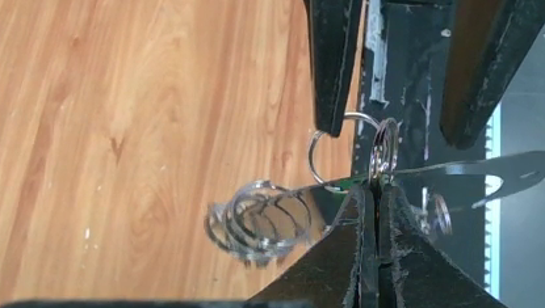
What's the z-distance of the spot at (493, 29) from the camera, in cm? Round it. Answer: 11 centimetres.
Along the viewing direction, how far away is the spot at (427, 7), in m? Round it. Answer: It's 0.53 metres away.
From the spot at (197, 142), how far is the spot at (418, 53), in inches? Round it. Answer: I get 9 inches.
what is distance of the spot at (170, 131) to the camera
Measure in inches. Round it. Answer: 20 inches, roughly.
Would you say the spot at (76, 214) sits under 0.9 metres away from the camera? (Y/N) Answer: Y
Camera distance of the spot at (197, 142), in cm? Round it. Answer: 52 centimetres or so.
